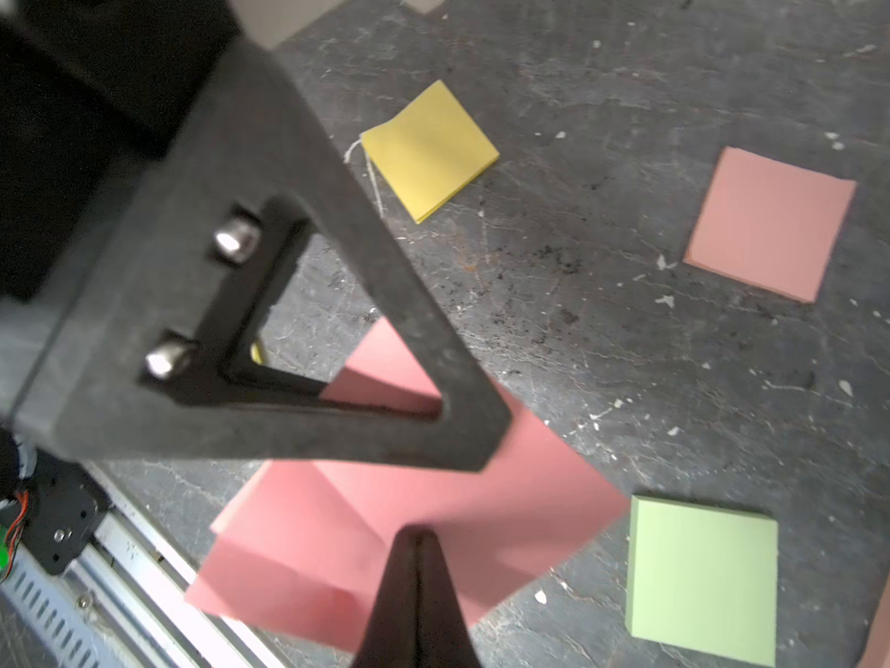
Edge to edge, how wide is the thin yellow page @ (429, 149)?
About 78 millimetres

